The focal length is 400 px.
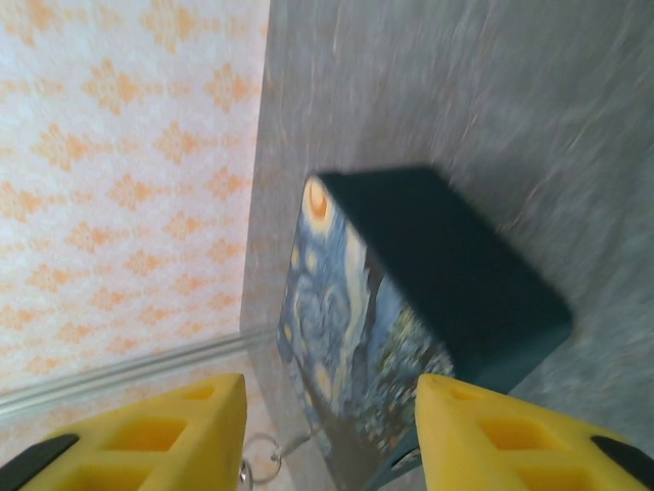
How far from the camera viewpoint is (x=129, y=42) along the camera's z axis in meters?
0.400

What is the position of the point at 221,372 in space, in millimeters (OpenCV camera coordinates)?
(-231, 274, 836)

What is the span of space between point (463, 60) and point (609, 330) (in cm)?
14.2

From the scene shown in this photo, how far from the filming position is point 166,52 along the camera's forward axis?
0.420 m

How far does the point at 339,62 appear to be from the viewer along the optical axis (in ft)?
1.009

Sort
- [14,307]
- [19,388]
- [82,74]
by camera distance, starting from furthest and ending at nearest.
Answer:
1. [19,388]
2. [14,307]
3. [82,74]

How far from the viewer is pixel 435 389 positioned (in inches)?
3.19

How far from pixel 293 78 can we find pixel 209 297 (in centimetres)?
48.4

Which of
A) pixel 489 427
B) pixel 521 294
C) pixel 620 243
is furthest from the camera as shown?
pixel 521 294

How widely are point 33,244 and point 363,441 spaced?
0.522m

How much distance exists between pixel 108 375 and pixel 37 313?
21.7cm

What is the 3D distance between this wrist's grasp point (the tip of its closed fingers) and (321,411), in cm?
18.0

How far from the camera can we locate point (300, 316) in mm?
259

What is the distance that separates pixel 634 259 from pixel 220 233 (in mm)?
571

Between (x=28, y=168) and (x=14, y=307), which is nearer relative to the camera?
(x=28, y=168)

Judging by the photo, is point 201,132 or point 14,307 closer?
point 201,132

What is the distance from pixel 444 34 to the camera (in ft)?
0.689

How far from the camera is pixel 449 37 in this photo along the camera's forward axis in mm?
207

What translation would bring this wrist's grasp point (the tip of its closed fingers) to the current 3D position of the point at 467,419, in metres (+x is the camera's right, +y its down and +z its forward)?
(0.023, -0.004, -0.024)

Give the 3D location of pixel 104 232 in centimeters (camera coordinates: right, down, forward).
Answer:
(-31.4, -1.3, 55.1)

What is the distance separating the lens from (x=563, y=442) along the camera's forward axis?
0.062m

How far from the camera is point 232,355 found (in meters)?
0.857

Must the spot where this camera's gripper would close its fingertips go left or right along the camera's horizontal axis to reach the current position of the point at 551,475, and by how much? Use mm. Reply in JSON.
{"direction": "right", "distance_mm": 33}

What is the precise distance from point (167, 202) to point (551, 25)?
1.671ft

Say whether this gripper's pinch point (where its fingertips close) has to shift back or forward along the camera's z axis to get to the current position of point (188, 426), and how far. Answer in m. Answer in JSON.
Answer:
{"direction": "back", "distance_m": 0.025}

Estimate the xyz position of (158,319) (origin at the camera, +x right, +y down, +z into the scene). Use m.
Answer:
(-0.318, 0.143, 0.734)

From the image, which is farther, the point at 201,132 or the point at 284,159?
the point at 201,132
